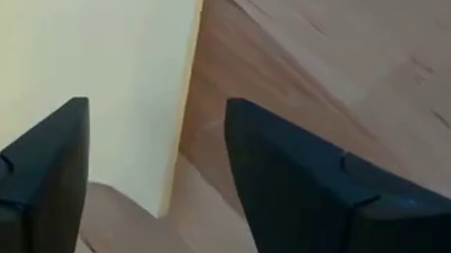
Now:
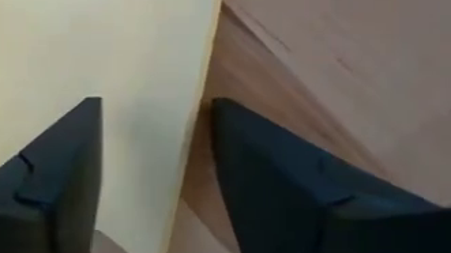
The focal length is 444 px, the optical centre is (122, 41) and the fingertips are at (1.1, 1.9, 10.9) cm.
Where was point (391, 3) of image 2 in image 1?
out of view
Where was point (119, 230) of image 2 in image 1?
[125, 184]
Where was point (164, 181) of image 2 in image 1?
[162, 141]
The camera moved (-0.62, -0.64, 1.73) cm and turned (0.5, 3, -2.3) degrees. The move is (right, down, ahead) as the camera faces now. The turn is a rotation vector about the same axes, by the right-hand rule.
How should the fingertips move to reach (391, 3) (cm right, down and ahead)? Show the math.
Same point in image 1: out of view, so can't triangulate
Depth by eye ~ 9.9 cm
Right of the camera = (x - centre x) * depth / focal length = (391 - 122) * 9.9 / 444 = 6.0 cm
Down from the camera = (y - centre y) * depth / focal length = (3 - 41) * 9.9 / 444 = -0.8 cm
Offset = (right, down, depth) - fingertips = (6.0, -0.8, 9.9) - (1.1, 1.9, 10.9) = (4.9, -2.7, -1.0) cm
If I closed now, would that point be between the fingertips? no
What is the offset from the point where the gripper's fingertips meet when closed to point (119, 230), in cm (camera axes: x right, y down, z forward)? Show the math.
Same point in image 1: (125, 184)
Lens distortion: small
Corrected for the turn = (125, 184) rotated by (-0.5, -3, 2.3) degrees = (96, 188)
Parallax in y = 188 - 230 = -42 px
Pixels from centre = 188 - 41 = 147 px
Depth = (focal length * move down - pixels from centre * move ahead) / parallax = (444 * (-0.64) - 147 * 1.73) / (-42) = (-284.16 - 254.31) / (-42) = -538.47 / (-42) = 12.8 cm
Right of the camera = (x - centre x) * depth / focal length = (119 - 122) * 12.8 / 444 = -0.1 cm
Down from the camera = (y - centre y) * depth / focal length = (230 - 41) * 12.8 / 444 = 5.4 cm
Offset = (right, down, depth) - fingertips = (-0.1, 5.4, 12.8) - (1.1, 1.9, 10.9) = (-1.2, 3.5, 1.9) cm
If I closed now, would that point be between the fingertips? no
